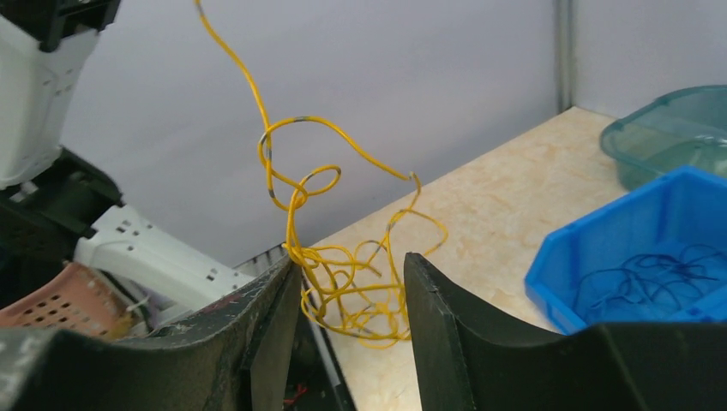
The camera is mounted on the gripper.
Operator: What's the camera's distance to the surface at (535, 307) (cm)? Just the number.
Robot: 49.2
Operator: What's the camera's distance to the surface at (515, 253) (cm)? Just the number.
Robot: 57.3
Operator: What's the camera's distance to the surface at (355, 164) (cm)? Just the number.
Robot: 76.4
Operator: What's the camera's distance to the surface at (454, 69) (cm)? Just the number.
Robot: 74.7
